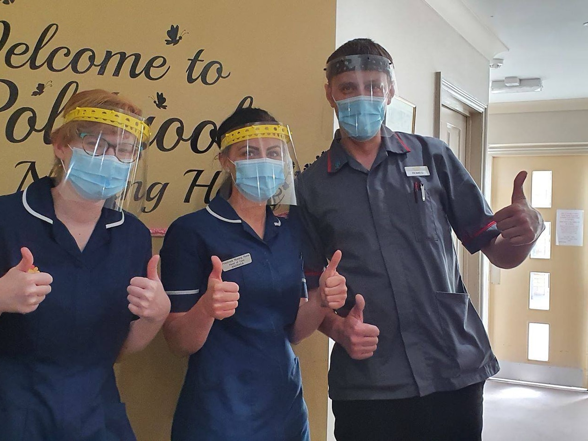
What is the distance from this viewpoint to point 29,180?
5.17 ft

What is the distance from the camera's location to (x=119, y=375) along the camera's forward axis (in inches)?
65.8

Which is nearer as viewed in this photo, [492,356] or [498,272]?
[492,356]

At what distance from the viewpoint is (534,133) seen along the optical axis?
226 inches

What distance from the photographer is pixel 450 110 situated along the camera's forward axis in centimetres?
361

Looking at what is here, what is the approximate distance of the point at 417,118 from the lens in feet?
9.43

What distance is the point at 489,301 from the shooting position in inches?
231

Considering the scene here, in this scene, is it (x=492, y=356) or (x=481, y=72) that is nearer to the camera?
(x=492, y=356)

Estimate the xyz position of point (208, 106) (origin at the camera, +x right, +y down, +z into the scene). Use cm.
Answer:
(-27, -36, 181)

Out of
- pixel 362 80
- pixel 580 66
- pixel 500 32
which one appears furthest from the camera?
pixel 580 66

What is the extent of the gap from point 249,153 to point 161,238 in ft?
1.88

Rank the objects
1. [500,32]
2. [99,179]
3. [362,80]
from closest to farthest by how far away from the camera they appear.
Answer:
[99,179]
[362,80]
[500,32]

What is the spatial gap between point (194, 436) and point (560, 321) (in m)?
5.19

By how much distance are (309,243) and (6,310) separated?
697 mm

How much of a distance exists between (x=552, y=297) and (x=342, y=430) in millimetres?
4897

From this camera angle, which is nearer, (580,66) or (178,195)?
(178,195)

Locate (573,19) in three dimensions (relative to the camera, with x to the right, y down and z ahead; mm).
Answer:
(1603, -1153, 3366)

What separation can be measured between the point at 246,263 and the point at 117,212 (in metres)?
0.30

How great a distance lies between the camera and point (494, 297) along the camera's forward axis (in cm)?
586

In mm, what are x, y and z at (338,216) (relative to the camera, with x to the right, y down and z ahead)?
(104, -8, 1370)

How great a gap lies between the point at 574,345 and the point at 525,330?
0.44 metres

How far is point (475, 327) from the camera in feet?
4.66

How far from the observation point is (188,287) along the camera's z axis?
4.22 feet
